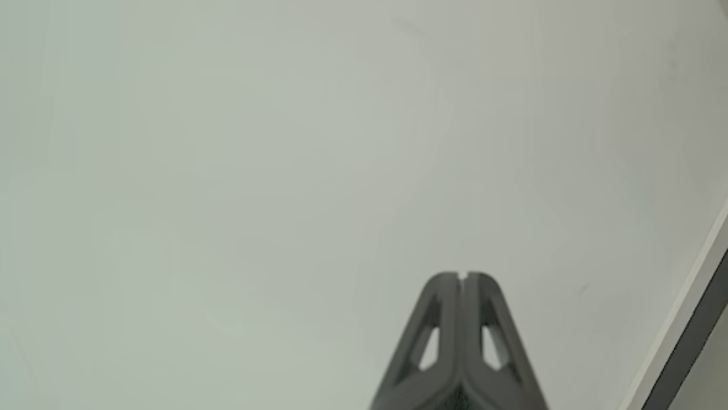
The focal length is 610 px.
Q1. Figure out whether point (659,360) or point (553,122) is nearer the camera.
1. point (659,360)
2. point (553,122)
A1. 2. point (553,122)

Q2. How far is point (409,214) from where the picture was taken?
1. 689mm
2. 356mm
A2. 1. 689mm

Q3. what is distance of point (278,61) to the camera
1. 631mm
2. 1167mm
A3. 1. 631mm

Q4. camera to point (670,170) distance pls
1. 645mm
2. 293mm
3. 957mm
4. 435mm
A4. 1. 645mm

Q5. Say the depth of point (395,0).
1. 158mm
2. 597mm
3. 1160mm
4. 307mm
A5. 2. 597mm

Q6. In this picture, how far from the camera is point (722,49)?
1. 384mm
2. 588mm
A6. 2. 588mm

